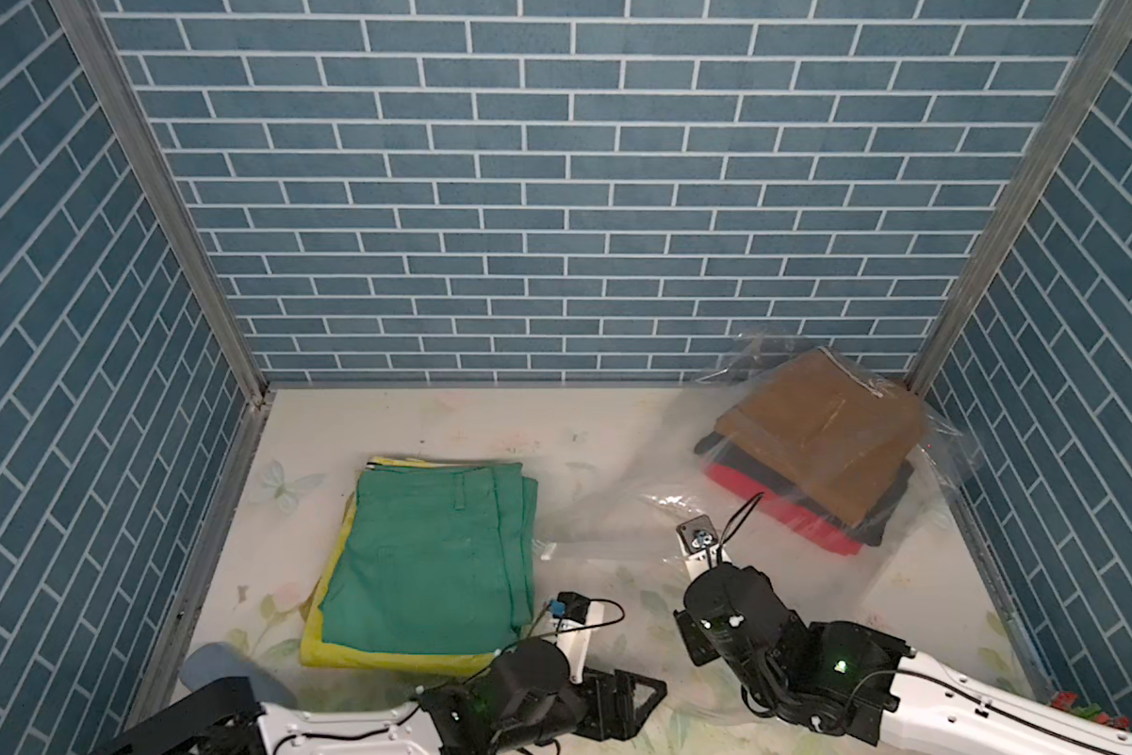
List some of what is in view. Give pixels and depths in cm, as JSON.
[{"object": "brown folded garment", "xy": [818, 422], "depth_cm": 107.6}]
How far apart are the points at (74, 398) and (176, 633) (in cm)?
36.4
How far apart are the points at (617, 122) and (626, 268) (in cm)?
22.8
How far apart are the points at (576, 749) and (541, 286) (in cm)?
68.1
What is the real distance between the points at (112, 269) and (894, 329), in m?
1.18
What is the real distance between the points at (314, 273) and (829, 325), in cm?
85.1
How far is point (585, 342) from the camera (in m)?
1.20
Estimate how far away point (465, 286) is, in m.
1.11
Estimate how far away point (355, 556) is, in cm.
90.9
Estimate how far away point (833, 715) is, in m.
0.52
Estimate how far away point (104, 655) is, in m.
0.86
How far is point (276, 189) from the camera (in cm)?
98.3
